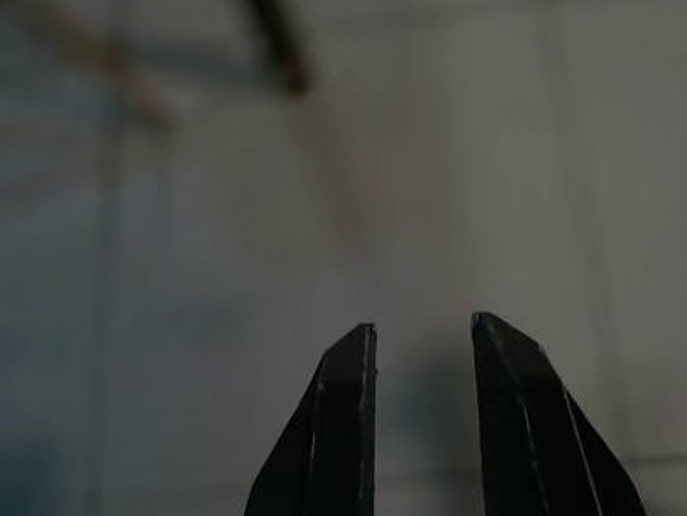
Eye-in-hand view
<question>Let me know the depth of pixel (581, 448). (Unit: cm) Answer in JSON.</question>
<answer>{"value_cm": 7.5}</answer>
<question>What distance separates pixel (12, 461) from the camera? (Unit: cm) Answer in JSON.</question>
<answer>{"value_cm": 84.6}</answer>
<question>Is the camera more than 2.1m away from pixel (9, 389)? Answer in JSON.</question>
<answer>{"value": false}</answer>
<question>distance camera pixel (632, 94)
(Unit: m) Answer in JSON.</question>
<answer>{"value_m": 0.802}</answer>
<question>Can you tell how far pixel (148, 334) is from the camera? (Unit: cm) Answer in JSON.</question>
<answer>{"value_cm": 83.5}</answer>
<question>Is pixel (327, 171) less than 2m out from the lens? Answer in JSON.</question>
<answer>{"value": true}</answer>
